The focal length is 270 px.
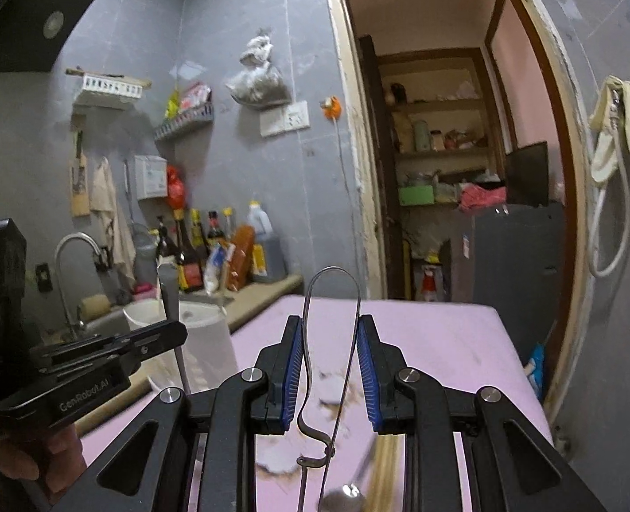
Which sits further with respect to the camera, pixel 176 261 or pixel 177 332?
pixel 176 261

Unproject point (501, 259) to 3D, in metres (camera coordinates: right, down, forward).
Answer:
(0.762, 0.017, 0.930)

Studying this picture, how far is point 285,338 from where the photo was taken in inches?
4.10

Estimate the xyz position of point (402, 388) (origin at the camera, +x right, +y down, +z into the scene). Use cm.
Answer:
(2.6, 4.0, 7.2)

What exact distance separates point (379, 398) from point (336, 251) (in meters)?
0.751

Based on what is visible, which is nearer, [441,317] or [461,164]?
[441,317]

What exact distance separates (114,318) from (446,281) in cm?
171.4

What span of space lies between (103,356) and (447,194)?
1985 mm

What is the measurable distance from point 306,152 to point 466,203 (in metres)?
1.229

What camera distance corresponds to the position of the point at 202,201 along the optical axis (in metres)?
0.978

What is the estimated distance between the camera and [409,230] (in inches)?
76.83

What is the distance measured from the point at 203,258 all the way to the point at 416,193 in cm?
143.8

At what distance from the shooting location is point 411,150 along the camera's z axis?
180.2cm

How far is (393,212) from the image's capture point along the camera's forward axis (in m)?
1.511

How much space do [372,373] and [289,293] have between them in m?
0.754

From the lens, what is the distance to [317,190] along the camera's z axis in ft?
2.620

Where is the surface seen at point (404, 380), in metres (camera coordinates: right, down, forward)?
(0.027, 0.038, 0.073)

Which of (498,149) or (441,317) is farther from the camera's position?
(498,149)

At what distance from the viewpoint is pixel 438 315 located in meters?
0.448

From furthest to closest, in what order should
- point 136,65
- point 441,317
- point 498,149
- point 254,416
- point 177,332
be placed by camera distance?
point 498,149 > point 136,65 > point 441,317 > point 177,332 > point 254,416

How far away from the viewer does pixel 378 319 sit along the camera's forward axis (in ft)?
1.545

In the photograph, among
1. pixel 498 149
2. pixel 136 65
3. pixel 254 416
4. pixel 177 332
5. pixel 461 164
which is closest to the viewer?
pixel 254 416

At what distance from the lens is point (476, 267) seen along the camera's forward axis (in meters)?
0.976
